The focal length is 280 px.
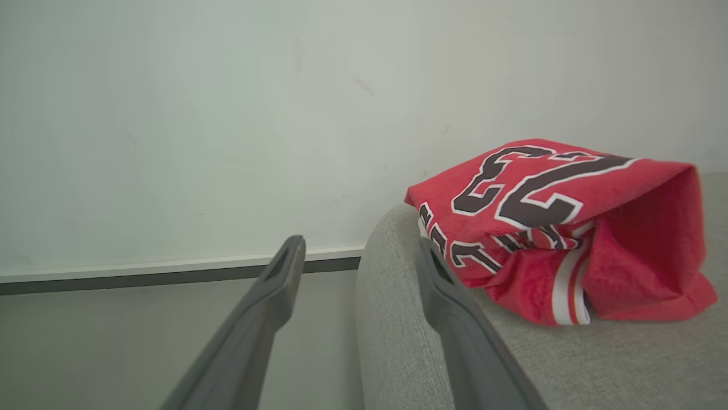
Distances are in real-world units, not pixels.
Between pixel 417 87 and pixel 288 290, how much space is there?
0.492 m

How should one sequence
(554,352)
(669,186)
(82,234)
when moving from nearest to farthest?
1. (669,186)
2. (554,352)
3. (82,234)

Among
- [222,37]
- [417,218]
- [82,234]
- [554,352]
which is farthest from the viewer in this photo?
[82,234]

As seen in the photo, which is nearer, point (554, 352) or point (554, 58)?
point (554, 352)

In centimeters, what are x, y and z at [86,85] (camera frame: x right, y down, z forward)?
(-44.6, -22.6, 42.4)

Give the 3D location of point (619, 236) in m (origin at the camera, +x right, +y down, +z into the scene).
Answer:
(0.135, 0.005, 0.142)

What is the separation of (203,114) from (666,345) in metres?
0.611

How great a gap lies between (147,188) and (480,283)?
61.7cm

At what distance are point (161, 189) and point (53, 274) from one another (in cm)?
37.1

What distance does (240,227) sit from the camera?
605 millimetres

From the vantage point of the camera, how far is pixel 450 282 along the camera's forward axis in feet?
0.278

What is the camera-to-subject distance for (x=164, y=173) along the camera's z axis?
1.708ft

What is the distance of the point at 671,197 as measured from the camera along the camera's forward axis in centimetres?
11.7

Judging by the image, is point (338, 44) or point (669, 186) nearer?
point (669, 186)

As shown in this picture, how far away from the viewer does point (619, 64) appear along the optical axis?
19.29 inches

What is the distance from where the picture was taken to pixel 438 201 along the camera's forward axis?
8.54 inches

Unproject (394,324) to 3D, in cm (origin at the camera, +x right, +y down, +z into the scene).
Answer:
(2.6, 8.2, 23.4)

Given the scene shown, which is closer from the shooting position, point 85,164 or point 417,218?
point 417,218

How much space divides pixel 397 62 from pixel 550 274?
0.422 m

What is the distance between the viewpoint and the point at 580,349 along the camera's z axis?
161 mm

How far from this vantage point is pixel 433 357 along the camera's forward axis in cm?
19.0

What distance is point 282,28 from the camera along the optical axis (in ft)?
1.366

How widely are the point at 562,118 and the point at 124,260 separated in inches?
38.86
